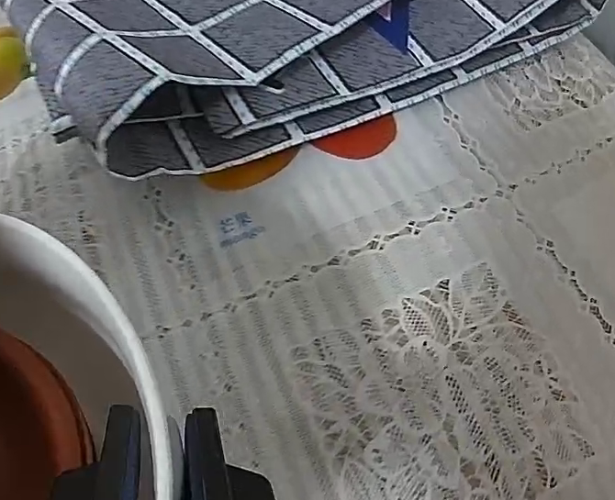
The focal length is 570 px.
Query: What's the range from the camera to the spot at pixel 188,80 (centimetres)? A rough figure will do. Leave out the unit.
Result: 18
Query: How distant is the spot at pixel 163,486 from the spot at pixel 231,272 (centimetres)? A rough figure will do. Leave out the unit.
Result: 11
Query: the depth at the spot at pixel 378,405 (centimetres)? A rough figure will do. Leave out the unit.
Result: 17
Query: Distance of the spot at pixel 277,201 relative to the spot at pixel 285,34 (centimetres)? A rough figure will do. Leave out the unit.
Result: 7
